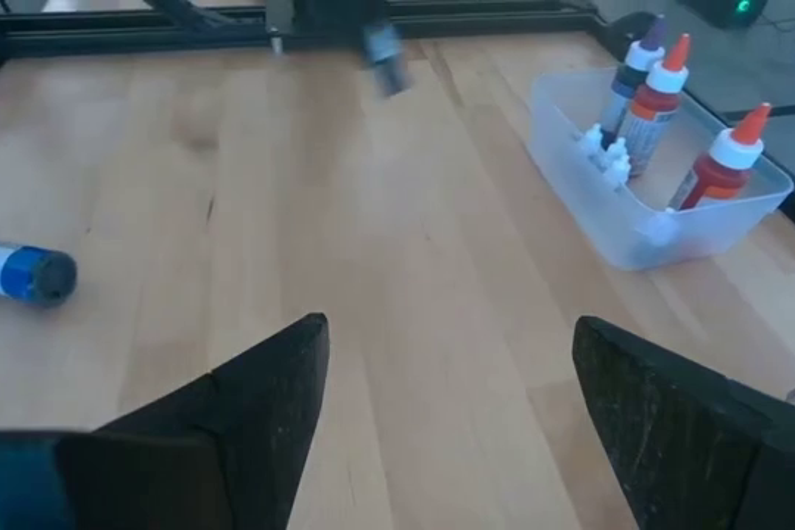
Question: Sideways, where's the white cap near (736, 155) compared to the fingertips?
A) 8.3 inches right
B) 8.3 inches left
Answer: A

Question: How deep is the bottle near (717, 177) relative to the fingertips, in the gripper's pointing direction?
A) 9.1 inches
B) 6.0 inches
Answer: A

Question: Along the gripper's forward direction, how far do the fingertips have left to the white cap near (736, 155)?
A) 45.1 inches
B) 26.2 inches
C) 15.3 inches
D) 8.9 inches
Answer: D

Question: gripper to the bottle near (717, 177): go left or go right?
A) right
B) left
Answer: A

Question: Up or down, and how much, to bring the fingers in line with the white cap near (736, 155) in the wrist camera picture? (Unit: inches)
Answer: 0.5 inches up.

